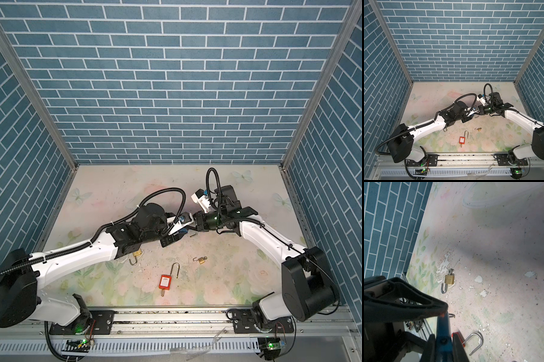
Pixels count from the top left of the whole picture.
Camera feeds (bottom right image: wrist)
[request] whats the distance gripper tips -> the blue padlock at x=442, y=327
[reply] 1.1 cm
